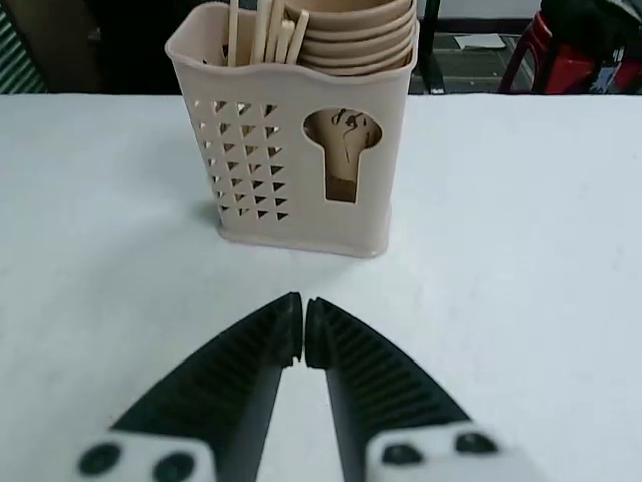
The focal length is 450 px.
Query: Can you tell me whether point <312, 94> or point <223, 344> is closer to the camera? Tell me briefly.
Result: Out of point <312, 94> and point <223, 344>, closest to the camera is point <223, 344>.
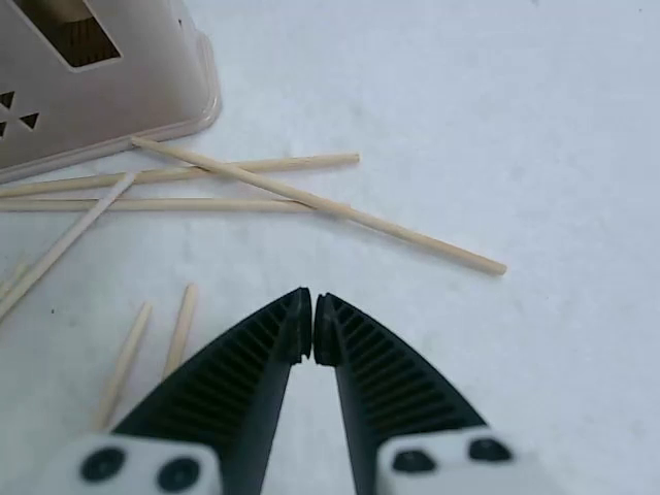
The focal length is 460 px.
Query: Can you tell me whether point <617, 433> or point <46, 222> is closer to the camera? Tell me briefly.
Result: Out of point <617, 433> and point <46, 222>, closest to the camera is point <617, 433>.
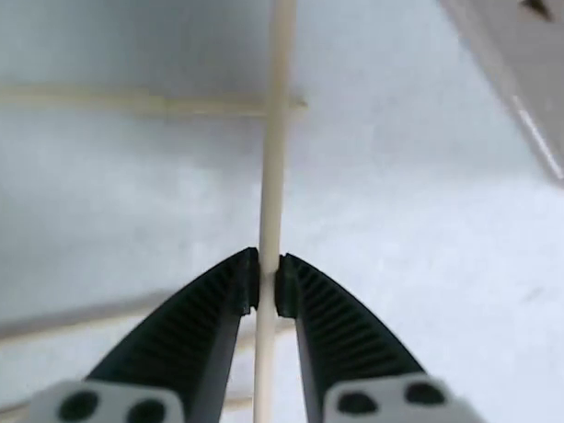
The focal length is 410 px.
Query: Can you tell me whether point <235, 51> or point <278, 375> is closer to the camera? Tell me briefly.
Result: Out of point <235, 51> and point <278, 375>, closest to the camera is point <235, 51>.
